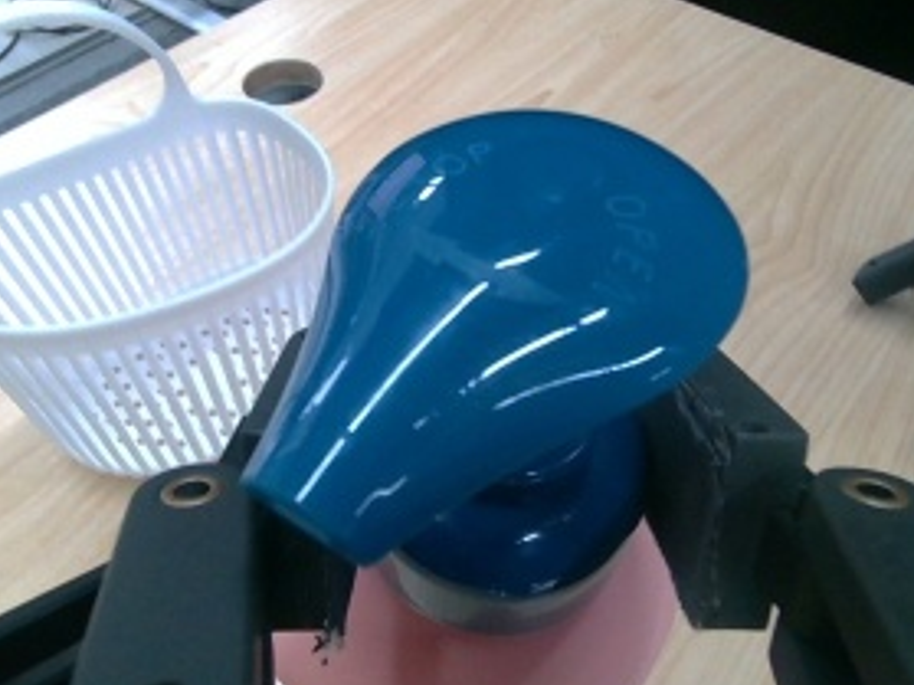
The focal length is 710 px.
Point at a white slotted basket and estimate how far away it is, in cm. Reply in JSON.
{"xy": [113, 270], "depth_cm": 28.7}
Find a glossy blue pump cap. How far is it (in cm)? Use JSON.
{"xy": [538, 280], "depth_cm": 7.0}
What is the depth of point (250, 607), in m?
0.060
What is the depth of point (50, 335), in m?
0.201
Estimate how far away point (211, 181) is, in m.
0.284
